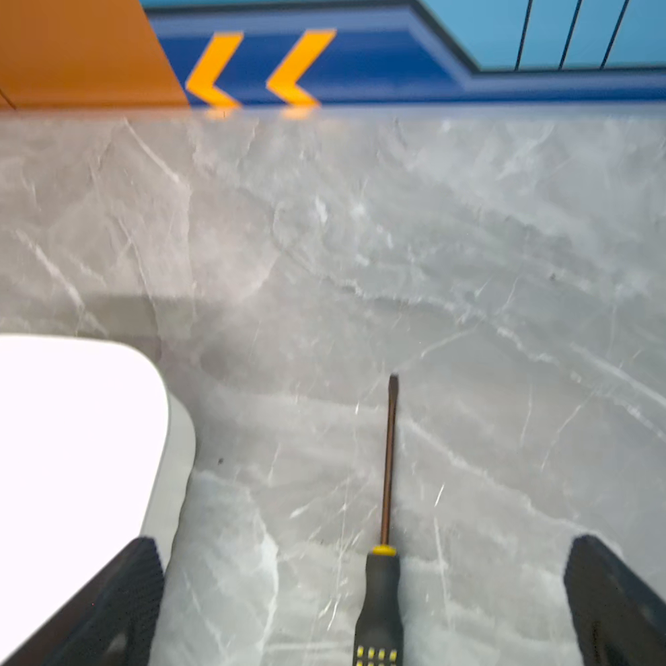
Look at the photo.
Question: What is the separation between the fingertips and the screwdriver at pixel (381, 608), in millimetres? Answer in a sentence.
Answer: Distance is 168 mm.

